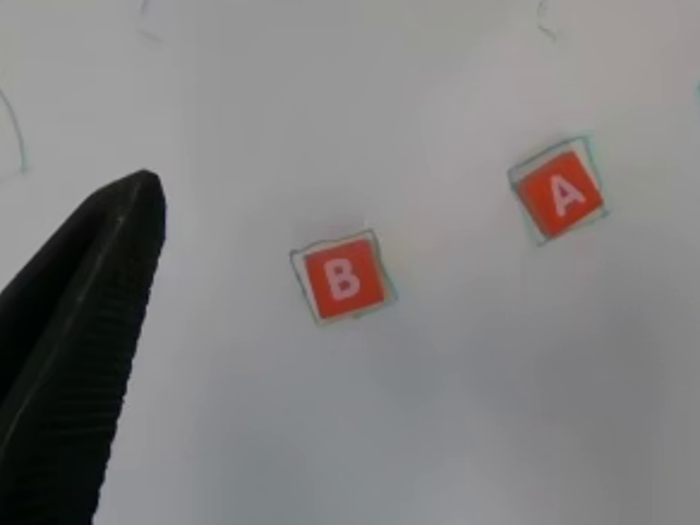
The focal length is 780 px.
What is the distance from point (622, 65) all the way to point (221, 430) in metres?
0.26

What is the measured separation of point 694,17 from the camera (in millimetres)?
367

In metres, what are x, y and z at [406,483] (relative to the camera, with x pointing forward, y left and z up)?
(0.365, -0.027, -0.103)

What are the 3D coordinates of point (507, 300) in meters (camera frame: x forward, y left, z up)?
(0.366, -0.075, -0.018)

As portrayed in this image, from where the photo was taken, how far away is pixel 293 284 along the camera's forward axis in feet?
1.17

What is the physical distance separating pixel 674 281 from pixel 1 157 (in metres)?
0.32

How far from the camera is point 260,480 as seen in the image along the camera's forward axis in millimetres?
359

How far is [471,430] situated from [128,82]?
0.22 meters

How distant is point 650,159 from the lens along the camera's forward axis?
1.210 feet

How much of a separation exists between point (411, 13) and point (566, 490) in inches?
9.40

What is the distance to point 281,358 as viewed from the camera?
0.36m

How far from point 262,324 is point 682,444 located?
0.21 m

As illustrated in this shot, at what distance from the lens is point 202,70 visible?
1.146 feet

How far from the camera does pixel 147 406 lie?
354 millimetres

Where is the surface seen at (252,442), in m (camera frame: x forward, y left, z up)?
(0.358, 0.043, -0.081)

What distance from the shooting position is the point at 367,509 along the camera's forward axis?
36.4cm

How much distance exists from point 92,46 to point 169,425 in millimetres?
172

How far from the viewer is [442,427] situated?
366mm
